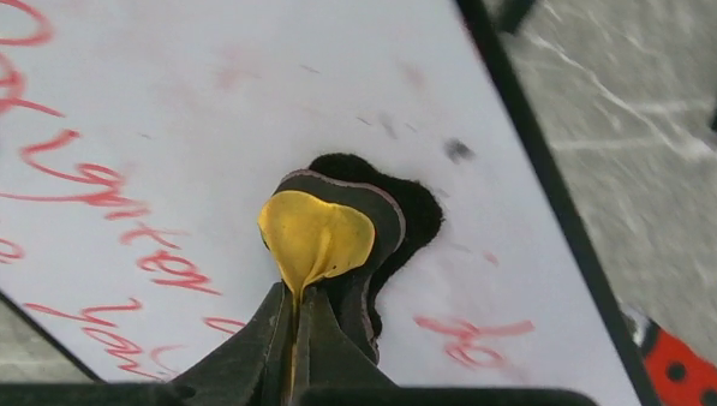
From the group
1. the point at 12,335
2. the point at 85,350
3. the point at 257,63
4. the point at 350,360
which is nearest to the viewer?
the point at 350,360

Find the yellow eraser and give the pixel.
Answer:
(317,237)

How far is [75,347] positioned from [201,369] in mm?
164

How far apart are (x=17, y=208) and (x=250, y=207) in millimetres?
91

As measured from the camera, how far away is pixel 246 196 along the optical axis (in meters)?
0.157

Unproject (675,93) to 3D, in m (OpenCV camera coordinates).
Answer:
(0.189, -0.065, 0.329)

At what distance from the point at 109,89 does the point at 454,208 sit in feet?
0.342

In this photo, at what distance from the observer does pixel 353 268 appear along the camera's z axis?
13.3cm

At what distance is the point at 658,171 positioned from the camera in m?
0.327

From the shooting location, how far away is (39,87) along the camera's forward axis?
0.495 feet

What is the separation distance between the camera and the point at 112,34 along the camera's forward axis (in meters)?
0.139

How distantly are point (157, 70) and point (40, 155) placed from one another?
58 millimetres

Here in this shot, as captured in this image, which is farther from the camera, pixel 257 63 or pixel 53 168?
pixel 53 168

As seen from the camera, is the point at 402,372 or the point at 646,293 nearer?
the point at 402,372

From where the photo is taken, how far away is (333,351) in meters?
0.092

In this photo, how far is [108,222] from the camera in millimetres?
174

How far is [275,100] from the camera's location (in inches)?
5.51

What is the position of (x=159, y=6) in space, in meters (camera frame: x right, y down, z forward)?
(-0.052, -0.050, 0.133)
